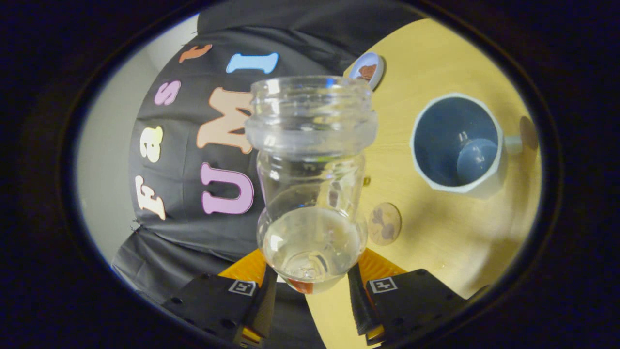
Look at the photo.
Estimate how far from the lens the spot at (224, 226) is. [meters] About 0.723 meters from the camera.
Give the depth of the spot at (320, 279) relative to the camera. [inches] It's roughly 3.2 inches from the lens.
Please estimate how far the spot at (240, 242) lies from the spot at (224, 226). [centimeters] My estimate is 13.4 centimeters.
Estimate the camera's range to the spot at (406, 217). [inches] The spot at (406, 217) sits about 8.8 inches away.
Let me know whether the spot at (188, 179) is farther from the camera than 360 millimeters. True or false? true
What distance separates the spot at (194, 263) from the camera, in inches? It's 23.6 inches away.
